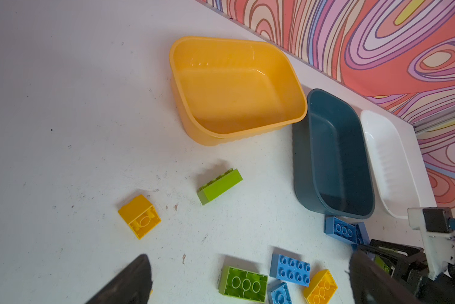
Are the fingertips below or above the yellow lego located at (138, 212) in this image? In the image, the fingertips are below the yellow lego located at (138, 212).
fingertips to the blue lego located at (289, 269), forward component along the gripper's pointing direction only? The blue lego located at (289, 269): 0.146 metres.
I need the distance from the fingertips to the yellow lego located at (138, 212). 0.202 metres.
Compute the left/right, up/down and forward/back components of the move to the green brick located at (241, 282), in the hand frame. 0.007 metres left, 0.189 metres down and 0.114 metres forward from the fingertips.
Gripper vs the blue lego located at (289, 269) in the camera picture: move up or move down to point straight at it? It's down.
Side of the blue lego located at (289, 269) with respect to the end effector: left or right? For the blue lego located at (289, 269), it's right.
